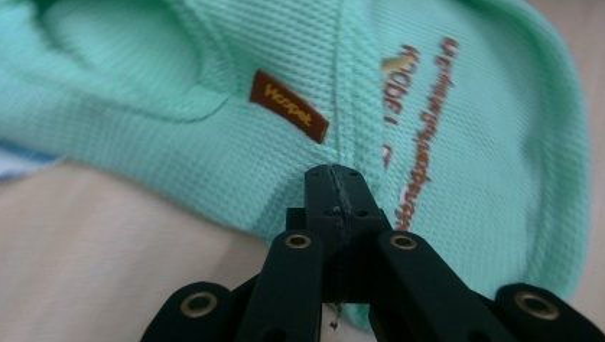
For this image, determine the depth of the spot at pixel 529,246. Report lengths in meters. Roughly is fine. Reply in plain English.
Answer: It's 0.13 m away.
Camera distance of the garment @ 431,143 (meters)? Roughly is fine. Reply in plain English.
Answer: Looks like 0.11 m.
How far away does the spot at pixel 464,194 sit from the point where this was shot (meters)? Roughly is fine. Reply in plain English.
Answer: Depth: 0.11 m.
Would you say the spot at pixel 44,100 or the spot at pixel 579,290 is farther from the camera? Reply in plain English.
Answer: The spot at pixel 579,290 is further.
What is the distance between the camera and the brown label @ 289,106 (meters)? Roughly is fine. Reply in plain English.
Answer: 0.10 m, roughly.
